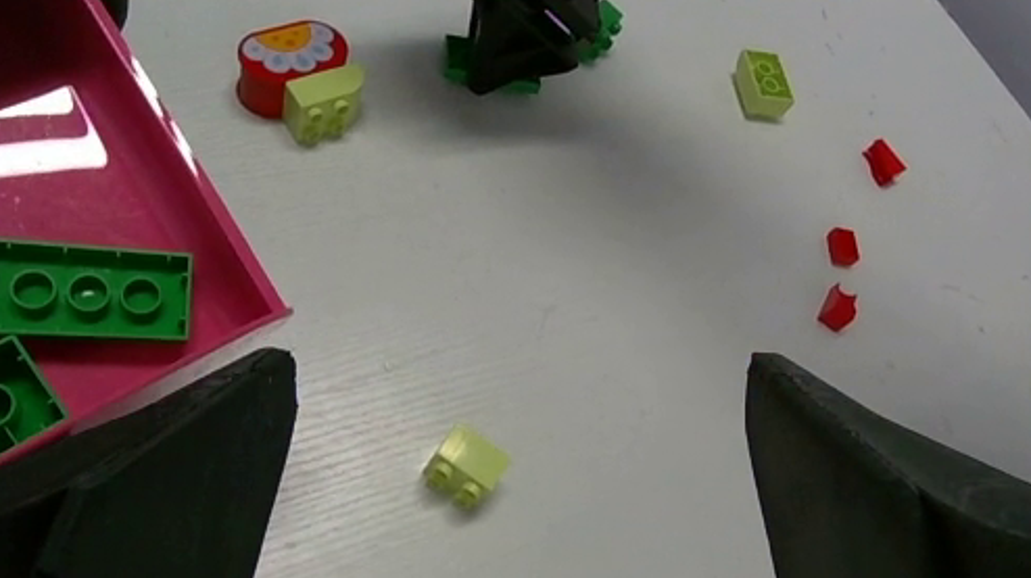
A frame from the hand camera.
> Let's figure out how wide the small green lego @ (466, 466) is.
Roughly 3.0cm
